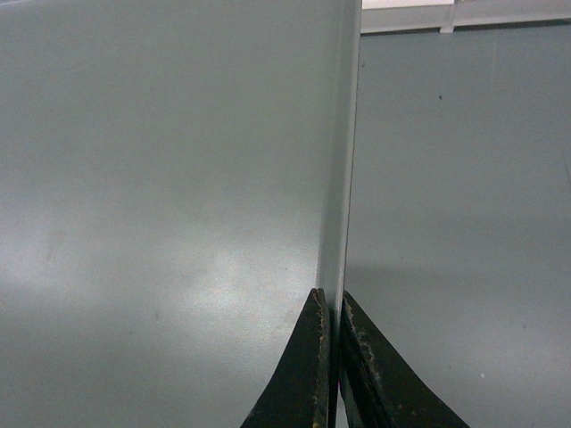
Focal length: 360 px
For this image, determine the depth of pixel (157, 203). Use m. Reply in plain English.
Answer: Pixel (157, 203) has a depth from the camera of 0.131 meters.
Compute the depth of pixel (307, 410) in camera coordinates. Use m. Reply in plain English.
Answer: Pixel (307, 410) sits 0.060 meters from the camera.
camera to pixel (108, 311) distance pls
Use m. Reply in plain English.
Answer: From the lens, pixel (108, 311) is about 0.121 meters away.
Pixel (139, 96) from pixel (307, 410), distance (m)? Reply in plain English.
Answer: The real-world distance between pixel (139, 96) and pixel (307, 410) is approximately 0.141 meters.
what is distance between pixel (108, 311) and pixel (142, 34)
Use m. Reply in plain English.
Answer: distance from pixel (108, 311) to pixel (142, 34) is roughly 0.126 meters
